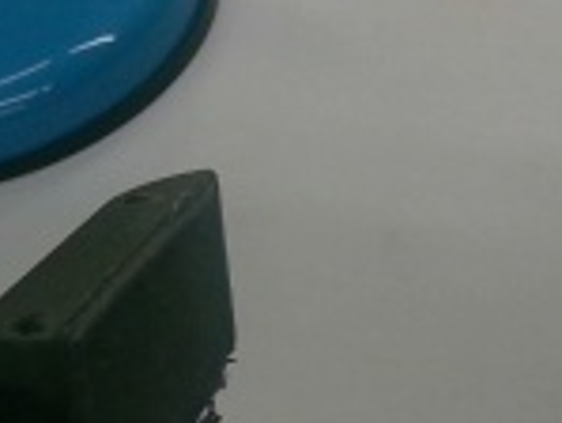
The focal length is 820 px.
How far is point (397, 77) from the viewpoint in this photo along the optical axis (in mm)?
255

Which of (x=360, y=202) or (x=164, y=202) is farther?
(x=360, y=202)

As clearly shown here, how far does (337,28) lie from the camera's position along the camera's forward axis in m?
0.277

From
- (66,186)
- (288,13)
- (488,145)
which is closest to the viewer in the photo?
(488,145)

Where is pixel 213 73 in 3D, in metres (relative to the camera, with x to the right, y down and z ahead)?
(-0.020, -0.045, 0.281)

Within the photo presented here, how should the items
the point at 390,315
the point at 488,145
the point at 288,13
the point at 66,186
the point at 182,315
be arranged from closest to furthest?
the point at 182,315 < the point at 390,315 < the point at 488,145 < the point at 66,186 < the point at 288,13

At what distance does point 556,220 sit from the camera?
20.6 cm

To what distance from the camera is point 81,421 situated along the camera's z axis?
0.073m

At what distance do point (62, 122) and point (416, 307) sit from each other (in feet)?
0.423

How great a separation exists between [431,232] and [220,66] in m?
0.103

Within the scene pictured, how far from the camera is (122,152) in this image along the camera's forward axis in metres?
0.269

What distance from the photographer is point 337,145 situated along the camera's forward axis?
24.4cm

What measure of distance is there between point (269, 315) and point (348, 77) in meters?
0.086

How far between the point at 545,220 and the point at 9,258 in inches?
5.97

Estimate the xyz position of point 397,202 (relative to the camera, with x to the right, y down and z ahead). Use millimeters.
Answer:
(33, -3, 225)

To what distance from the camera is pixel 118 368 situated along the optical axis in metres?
0.078

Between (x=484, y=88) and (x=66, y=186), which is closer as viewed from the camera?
(x=484, y=88)

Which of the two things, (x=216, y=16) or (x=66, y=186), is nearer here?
(x=66, y=186)

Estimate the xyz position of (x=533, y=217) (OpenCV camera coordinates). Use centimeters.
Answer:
(6.6, 0.1, 20.8)

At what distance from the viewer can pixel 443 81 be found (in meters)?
0.248

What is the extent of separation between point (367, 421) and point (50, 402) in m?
0.127

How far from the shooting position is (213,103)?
0.271 m
